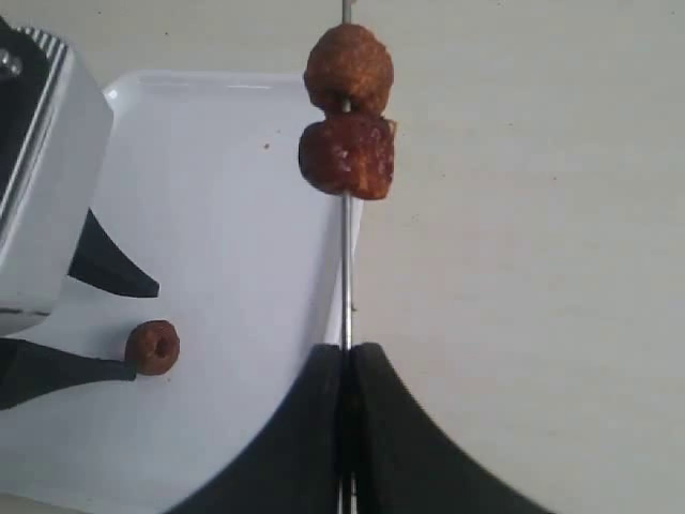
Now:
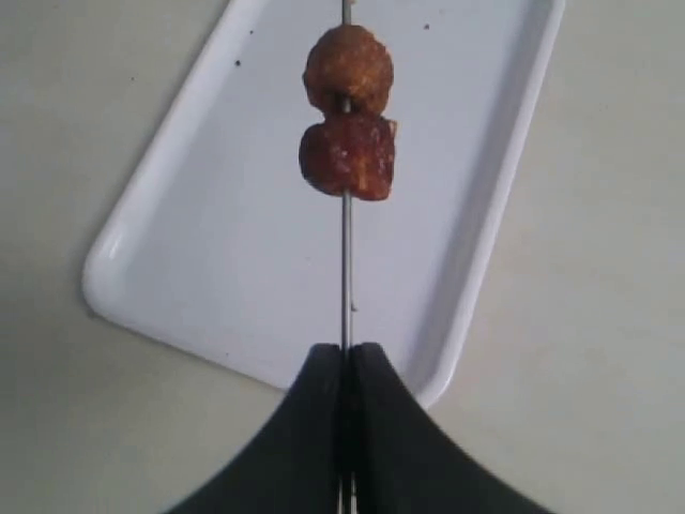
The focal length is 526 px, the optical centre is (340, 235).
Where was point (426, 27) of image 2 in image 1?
[264, 145]
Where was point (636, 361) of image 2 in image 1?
[466, 436]
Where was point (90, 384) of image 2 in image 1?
out of view
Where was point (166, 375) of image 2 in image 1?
out of view
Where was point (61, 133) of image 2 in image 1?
out of view
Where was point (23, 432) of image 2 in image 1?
out of view
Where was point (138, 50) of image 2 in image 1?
out of view
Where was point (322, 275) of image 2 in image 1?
[184, 398]
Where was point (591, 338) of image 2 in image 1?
hidden
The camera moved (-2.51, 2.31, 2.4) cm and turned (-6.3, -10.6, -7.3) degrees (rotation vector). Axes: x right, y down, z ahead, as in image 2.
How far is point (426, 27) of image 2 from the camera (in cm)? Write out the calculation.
Same point in image 1: (264, 145)
Lens distortion: small
Corrected for the turn = (264, 145) rotated by (6.3, 10.6, 7.3) degrees = (377, 82)
Shift in y = 82 - 27 = 55 px
Pixels from centre = 82 - 235 = -153 px
Depth = (focal length * move down - pixels from centre * move ahead) / shift = (526 * 2.31 - (-153) * 2.4) / 55 = (1215.06 - (-367.2)) / 55 = 1582.26 / 55 = 28.8 cm
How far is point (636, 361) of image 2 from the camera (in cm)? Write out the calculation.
Same point in image 1: (466, 436)
Lens distortion: small
Corrected for the turn = (466, 436) rotated by (6.3, 10.6, 7.3) degrees = (543, 402)
Shift in x = 543 - 636 = -93 px
Pixels from centre = 543 - 340 = 203 px
Depth = (focal length * move right - pixels from centre * move ahead) / shift = (526 * (-2.51) - 203 * 2.4) / (-93) = (-1320.26 - 487.2) / (-93) = -1807.46 / (-93) = 19.4 cm
